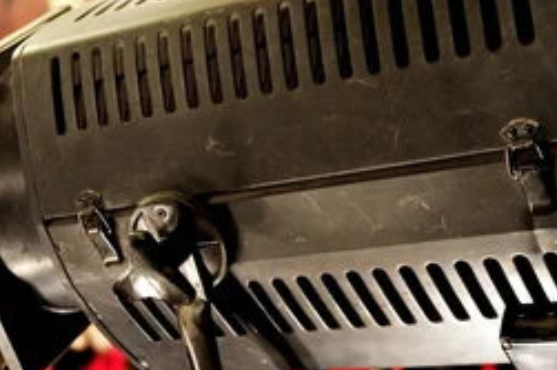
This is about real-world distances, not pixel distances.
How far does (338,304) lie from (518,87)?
0.38 m

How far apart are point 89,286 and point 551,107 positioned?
66 cm

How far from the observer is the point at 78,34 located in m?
1.54

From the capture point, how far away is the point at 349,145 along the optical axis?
1315 millimetres

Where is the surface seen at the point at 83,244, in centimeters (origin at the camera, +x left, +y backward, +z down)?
(25, -151, 8)

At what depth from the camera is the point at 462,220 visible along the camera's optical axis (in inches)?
50.6

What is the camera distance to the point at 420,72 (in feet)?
4.18

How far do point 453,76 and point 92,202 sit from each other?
49 centimetres

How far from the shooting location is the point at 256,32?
1.37 m

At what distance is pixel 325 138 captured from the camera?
1.33 metres

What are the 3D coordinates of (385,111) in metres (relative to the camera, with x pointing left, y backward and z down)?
(-0.11, -1.30, -0.08)

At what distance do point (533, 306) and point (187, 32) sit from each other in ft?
1.67

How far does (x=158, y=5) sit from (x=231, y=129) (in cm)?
22

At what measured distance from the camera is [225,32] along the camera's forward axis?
1387 mm

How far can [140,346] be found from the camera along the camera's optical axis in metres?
1.62

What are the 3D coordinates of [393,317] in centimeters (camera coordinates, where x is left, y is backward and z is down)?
(-14, -144, 16)

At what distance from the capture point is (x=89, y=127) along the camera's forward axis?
4.89ft

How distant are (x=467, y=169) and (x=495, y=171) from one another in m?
0.03
